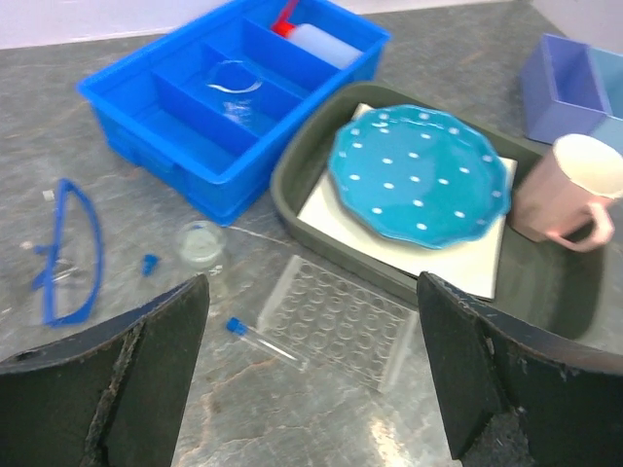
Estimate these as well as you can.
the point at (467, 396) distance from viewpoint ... 4 in
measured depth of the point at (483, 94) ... 24 in
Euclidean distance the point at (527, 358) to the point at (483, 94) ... 25 in
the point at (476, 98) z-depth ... 24 in
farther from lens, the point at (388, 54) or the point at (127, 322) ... the point at (388, 54)
